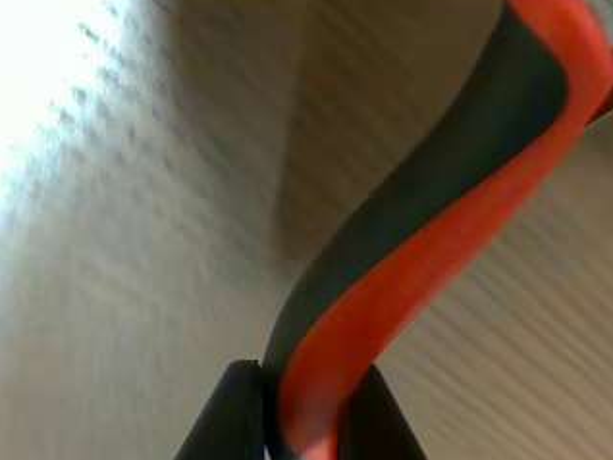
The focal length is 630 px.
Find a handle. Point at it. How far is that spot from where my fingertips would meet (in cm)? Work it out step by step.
Where the fingertips would meet: at (305, 398), depth ≈ 9.5 cm
Handle: at (450, 195), depth ≈ 7.3 cm
Ahead = object depth - fingertip depth = 7.3 - 9.5 = -2.2 cm
Right of the fingertips ≈ 1.7 cm
Down from the fingertips ≈ -3.2 cm
Total distance = √(ahead² + right² + down²) = √((-2.2)² + 1.7² + (-3.2)²) = 4.2 cm
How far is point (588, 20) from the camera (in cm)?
6.6
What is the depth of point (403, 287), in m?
0.078
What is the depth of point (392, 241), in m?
0.076
